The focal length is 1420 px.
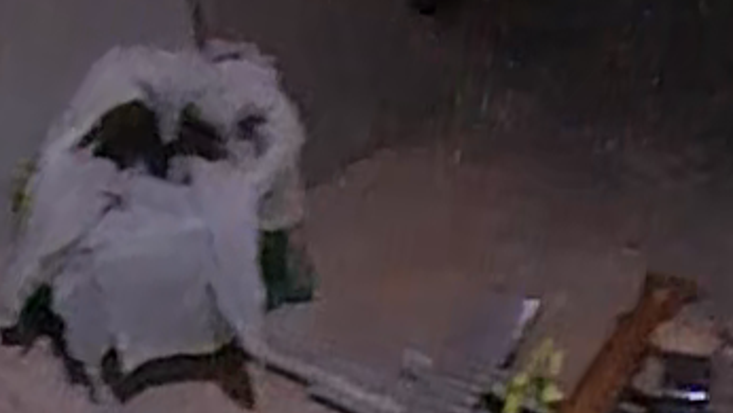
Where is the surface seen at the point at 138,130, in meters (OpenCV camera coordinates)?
(-0.232, -0.078, 1.434)

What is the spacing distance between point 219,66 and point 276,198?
0.142 meters

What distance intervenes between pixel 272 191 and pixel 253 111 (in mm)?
88

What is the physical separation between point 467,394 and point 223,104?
37.7cm

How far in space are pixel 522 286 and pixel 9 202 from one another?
0.595 m

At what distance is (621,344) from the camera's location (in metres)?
1.432

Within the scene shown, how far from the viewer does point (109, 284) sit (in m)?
1.326

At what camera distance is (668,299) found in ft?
4.666

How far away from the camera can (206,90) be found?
142.4cm

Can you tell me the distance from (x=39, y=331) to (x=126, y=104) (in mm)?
245

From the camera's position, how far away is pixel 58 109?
1341 mm

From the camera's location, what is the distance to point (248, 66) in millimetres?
1408

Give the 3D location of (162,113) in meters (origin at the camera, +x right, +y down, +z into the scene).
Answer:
(-0.207, -0.094, 1.425)

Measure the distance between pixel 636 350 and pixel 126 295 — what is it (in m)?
0.492

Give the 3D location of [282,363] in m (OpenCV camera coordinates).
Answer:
(-0.089, 0.167, 1.515)

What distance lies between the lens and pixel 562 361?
4.583ft

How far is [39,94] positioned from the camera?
134.9 cm

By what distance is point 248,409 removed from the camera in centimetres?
153.4
